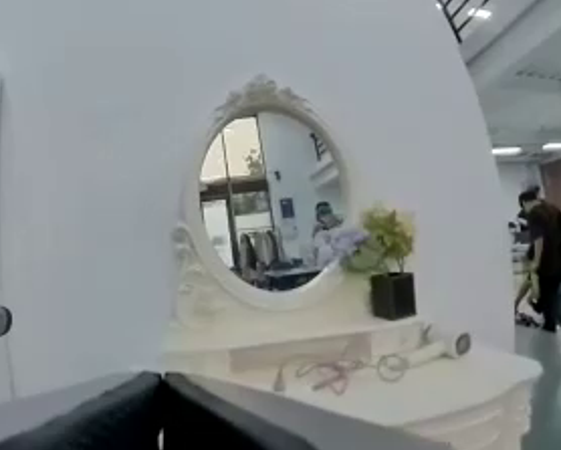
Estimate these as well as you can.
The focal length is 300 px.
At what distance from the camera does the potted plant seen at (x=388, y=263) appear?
0.944 m.

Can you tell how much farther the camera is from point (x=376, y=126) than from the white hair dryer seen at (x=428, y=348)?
0.271 m.

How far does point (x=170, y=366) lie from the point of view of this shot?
0.747 m.

